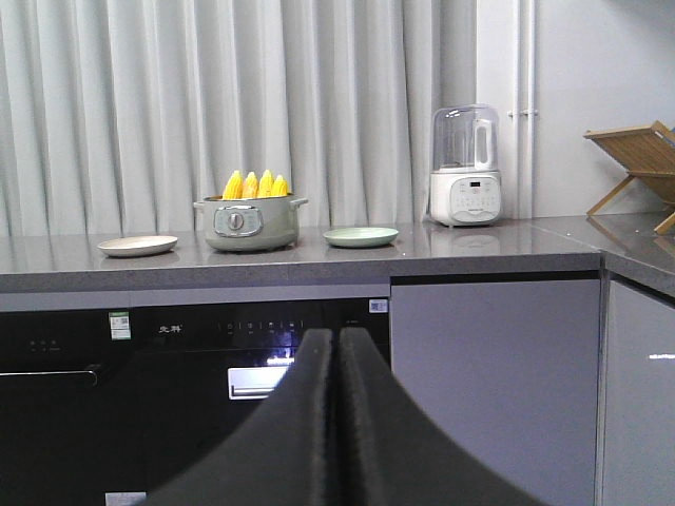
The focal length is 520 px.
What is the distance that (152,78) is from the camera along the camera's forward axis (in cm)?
173.4

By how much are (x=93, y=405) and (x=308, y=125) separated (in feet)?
3.365

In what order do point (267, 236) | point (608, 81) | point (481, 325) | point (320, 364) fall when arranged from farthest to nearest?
point (608, 81) > point (267, 236) > point (481, 325) > point (320, 364)

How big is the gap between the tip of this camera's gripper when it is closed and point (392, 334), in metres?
1.093

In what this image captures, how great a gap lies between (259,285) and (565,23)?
1.279 meters

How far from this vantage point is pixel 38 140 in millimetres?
1791

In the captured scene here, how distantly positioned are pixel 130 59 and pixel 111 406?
110.2 cm

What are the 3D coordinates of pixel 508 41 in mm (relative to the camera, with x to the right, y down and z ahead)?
(541, -618, 1676)

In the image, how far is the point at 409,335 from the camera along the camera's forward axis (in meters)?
1.187

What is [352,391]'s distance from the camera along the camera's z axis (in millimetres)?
92

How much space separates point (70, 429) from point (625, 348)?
121.4cm

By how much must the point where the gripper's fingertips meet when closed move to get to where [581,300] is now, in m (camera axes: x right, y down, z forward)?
(0.494, 0.100, 0.954)

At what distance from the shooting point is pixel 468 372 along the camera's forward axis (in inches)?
47.13

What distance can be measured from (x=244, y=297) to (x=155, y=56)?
0.969 metres

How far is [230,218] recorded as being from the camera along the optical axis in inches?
49.09

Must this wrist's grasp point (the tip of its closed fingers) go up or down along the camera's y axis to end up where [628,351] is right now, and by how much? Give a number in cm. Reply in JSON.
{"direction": "down", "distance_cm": 18.9}

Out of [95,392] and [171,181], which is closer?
[95,392]

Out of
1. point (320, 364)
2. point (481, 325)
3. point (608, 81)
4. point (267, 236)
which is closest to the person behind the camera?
point (320, 364)

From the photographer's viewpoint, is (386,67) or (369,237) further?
(386,67)

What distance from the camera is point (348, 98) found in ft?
5.597

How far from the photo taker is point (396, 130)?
1.719m

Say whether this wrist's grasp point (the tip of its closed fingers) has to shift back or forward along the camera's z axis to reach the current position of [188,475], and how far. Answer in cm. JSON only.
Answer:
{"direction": "back", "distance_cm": 5.8}

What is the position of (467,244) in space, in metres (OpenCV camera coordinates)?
(0.323, 0.018, 1.308)

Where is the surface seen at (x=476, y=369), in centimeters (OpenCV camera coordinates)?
(31.3, 30.0, 119.5)

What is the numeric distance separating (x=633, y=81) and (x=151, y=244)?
155.2 cm

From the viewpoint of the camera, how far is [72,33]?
172.5 centimetres

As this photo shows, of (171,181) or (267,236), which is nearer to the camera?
(267,236)
